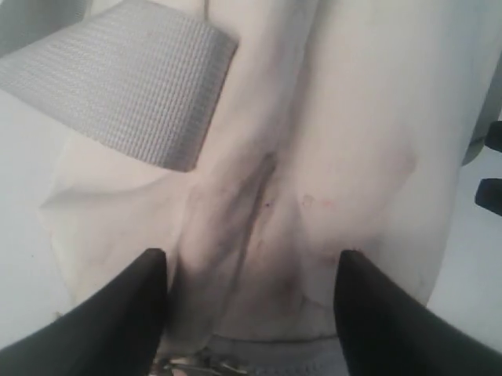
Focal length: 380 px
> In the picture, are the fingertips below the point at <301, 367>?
No.
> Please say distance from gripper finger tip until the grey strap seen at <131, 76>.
Around 0.068 m to the grey strap seen at <131, 76>.
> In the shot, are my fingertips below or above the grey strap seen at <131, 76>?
In the shot, the fingertips are below the grey strap seen at <131, 76>.
